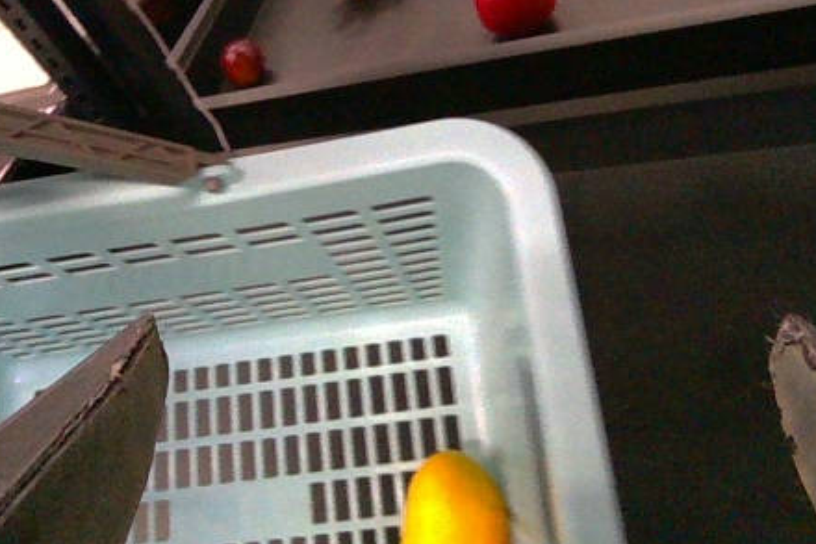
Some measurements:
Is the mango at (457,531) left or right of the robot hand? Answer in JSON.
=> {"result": "right"}
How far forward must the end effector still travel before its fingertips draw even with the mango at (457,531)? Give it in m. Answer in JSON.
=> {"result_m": 0.125}
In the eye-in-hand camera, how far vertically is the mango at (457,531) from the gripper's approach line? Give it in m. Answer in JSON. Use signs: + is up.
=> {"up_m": -0.232}
